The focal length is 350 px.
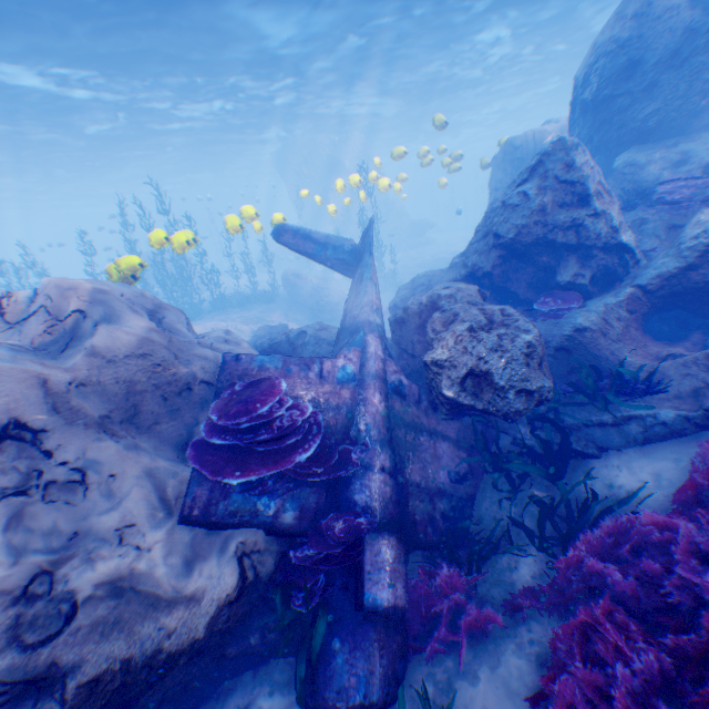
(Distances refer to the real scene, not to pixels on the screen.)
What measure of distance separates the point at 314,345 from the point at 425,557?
530 centimetres

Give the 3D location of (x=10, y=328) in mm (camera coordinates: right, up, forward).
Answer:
(-5591, 423, 5762)

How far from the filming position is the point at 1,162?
89.0 feet

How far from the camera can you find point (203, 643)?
4.03m

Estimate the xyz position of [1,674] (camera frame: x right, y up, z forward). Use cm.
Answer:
(-294, -266, 296)

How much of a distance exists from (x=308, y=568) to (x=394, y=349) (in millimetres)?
4747

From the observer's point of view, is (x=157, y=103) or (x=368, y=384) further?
(x=157, y=103)

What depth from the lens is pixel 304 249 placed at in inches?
373

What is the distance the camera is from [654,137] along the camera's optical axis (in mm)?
9695

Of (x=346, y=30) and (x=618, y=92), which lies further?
(x=346, y=30)

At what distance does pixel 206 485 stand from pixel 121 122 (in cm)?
2889

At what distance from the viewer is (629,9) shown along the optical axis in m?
9.23

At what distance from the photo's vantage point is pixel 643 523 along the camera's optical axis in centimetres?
410

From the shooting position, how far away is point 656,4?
8.85m

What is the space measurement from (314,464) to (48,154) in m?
36.2

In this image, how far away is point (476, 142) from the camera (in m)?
60.1

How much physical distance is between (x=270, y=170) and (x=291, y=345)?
5032 centimetres

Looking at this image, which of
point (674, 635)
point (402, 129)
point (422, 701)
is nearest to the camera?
point (674, 635)

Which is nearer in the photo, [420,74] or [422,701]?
[422,701]

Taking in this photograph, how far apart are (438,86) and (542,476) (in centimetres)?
3212

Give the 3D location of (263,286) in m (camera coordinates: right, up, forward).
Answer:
(-8.25, 6.15, 31.98)

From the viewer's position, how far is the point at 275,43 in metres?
17.2

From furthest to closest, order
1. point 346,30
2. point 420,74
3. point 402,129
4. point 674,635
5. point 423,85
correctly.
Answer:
point 402,129 > point 423,85 > point 420,74 > point 346,30 > point 674,635
